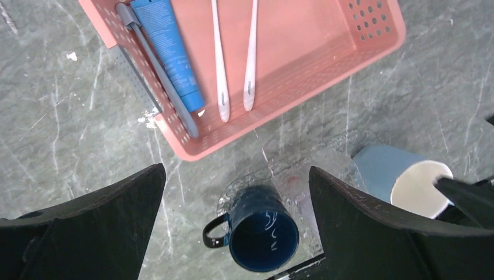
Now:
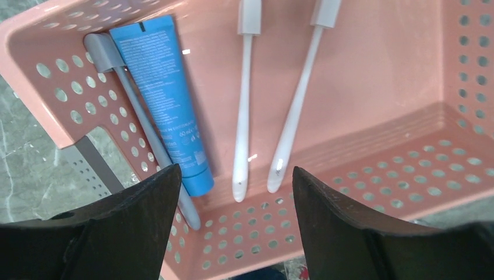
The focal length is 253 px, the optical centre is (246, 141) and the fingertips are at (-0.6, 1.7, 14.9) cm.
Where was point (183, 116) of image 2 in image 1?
[178, 50]
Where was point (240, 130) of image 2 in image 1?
[217, 62]
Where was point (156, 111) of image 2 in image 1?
[161, 48]
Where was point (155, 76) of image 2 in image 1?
[159, 27]
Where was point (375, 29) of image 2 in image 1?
out of view
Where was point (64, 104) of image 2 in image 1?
[109, 25]
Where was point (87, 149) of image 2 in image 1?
[123, 51]
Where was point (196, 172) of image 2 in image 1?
[190, 90]
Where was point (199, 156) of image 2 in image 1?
[192, 79]
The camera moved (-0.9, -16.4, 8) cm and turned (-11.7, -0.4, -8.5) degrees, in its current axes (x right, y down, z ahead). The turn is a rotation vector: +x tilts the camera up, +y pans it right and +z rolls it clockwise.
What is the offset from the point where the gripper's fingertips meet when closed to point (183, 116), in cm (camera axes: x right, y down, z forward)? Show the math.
Same point in image 1: (178, 50)
Lens distortion: small
Without the rotation = (178, 50) rotated by (11.7, 0.4, 8.5) degrees = (192, -24)
Parallax in y = -24 − 116 = -140 px
Pixels from centre = -24 − 141 = -165 px
Depth = (focal length × move down − pixels from centre × move ahead) / parallax = (253 × (-16.4) − (-165) × 8) / (-140) = (-4149.2 − (-1320)) / (-140) = -2829.2 / (-140) = 20.2 cm
Right of the camera = (x − centre x) × depth / focal length = (183 − 246) × 20.2 / 253 = -5.0 cm
Down from the camera = (y − centre y) × depth / focal length = (116 − 141) × 20.2 / 253 = -2.0 cm
Offset = (right, down, depth) − fingertips = (-5.0, -2.0, 20.2) − (-0.6, 1.7, 14.9) = (-4.4, -3.7, 5.3) cm
Between the fingers? no
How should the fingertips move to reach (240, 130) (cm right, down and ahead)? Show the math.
Same point in image 1: (217, 62)
Lens distortion: small
Without the rotation = (217, 62) rotated by (11.7, 0.4, 8.5) degrees = (233, -3)
Parallax in y = -3 − 130 = -133 px
Pixels from centre = -3 − 141 = -144 px
Depth = (focal length × move down − pixels from centre × move ahead) / parallax = (253 × (-16.4) − (-144) × 8) / (-133) = (-4149.2 − (-1152)) / (-133) = -2997.2 / (-133) = 22.5 cm
Right of the camera = (x − centre x) × depth / focal length = (240 − 246) × 22.5 / 253 = -0.5 cm
Down from the camera = (y − centre y) × depth / focal length = (130 − 141) × 22.5 / 253 = -1.0 cm
Offset = (right, down, depth) − fingertips = (-0.5, -1.0, 22.5) − (-0.6, 1.7, 14.9) = (0.1, -2.7, 7.6) cm
Between the fingers? no
